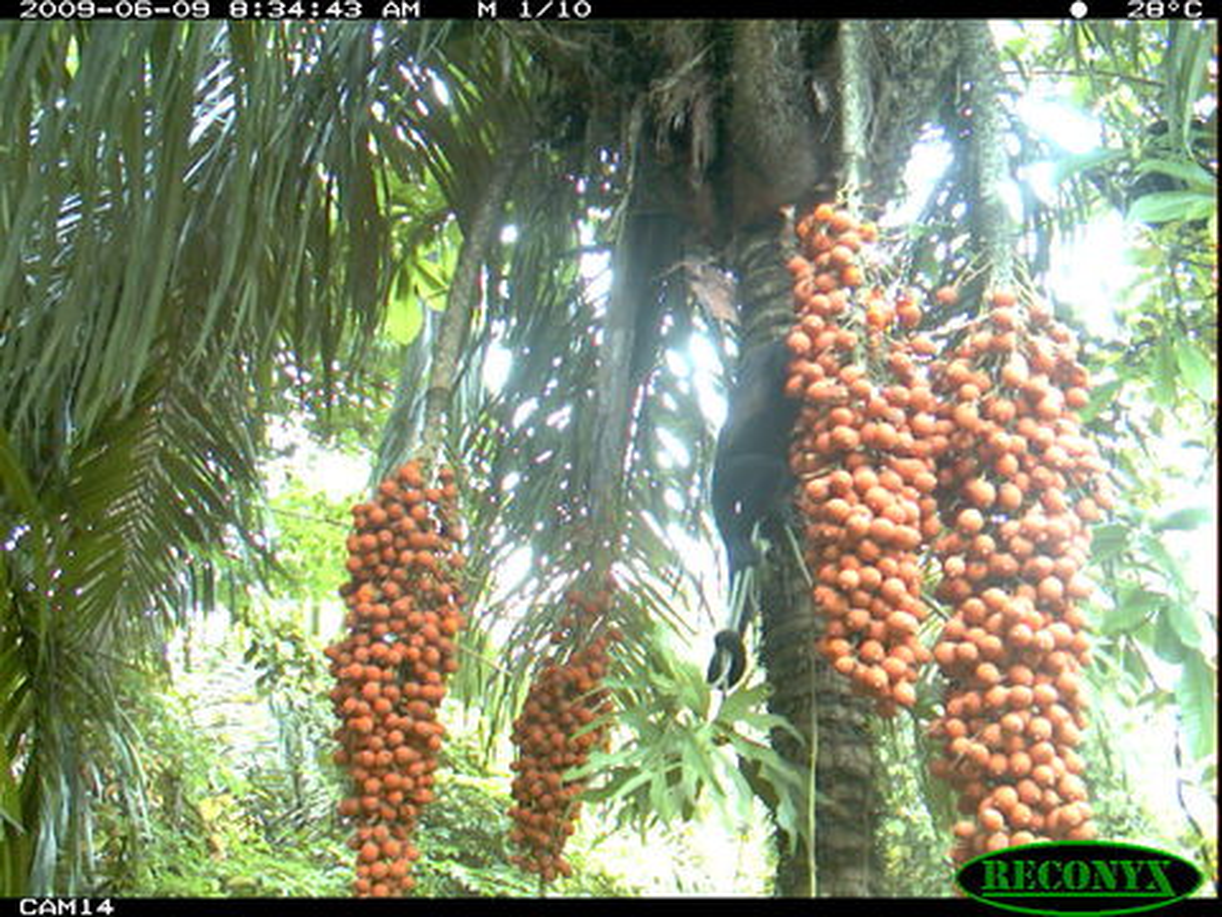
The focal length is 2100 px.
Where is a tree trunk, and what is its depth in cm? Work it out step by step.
Pixel: (808, 666)
Opposite edges: (752, 233), (838, 895)
Apparent span = √((838 − 752)² + (895 − 233)²) = 668 px
Actual span ≈ 126.3 cm
Depth = focal length × actual span ÷ apparent span = 2100 × 126.3 ÷ 668 = 397.1 cm
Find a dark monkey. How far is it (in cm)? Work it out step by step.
Pixel: (749, 485)
Opposite edges: (724, 683), (767, 342)
Apparent span = √((767 − 724)² + (683 − 342)²) = 344 px
Actual span ≈ 67.5 cm
Depth = focal length × actual span ÷ apparent span = 2100 × 67.5 ÷ 344 = 412.1 cm
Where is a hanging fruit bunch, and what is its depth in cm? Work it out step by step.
Pixel: (1014, 576)
Opposite edges: (1014, 296), (1014, 841)
Apparent span = 841 − 296 = 545 px
Actual span ≈ 91.5 cm
Depth = focal length × actual span ÷ apparent span = 2100 × 91.5 ÷ 545 = 352.6 cm
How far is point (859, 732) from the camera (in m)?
3.961
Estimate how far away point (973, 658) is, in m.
3.475
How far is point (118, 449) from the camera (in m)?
5.558
